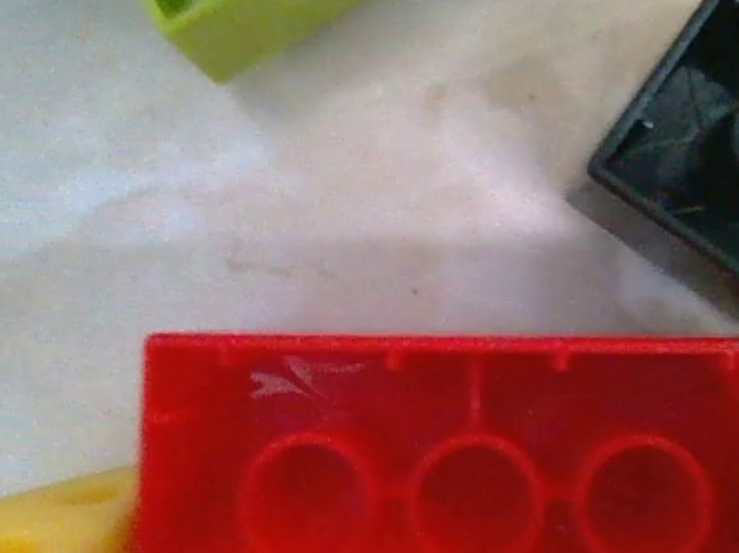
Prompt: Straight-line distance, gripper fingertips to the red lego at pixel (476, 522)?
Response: 20 millimeters

